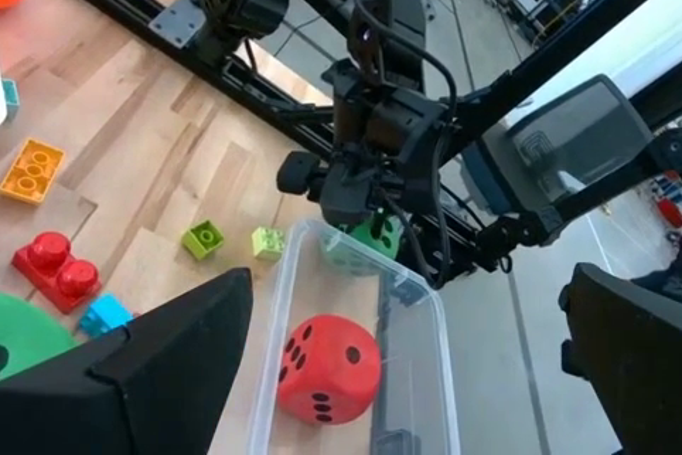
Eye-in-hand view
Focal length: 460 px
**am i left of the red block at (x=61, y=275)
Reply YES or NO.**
NO

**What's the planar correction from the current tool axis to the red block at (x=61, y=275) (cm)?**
25.4 centimeters to the left, 12.2 centimeters down

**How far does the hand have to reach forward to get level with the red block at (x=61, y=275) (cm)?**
Approximately 22.4 centimeters

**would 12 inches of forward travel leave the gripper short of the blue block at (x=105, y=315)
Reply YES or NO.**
NO

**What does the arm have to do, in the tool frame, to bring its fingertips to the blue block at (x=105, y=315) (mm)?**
222 millimeters to the left, 154 millimeters down, 218 millimeters forward

